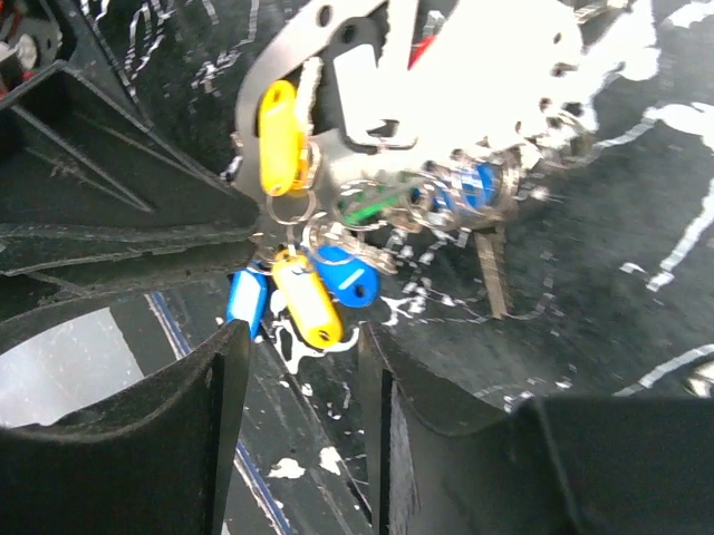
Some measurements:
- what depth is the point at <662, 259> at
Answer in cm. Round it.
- 15 centimetres
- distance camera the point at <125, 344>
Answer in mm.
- 323 millimetres
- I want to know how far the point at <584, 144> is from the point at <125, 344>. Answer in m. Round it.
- 0.30 metres
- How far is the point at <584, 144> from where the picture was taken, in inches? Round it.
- 6 inches
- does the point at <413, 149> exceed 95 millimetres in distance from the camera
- yes
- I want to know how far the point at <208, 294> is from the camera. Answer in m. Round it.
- 0.27 metres
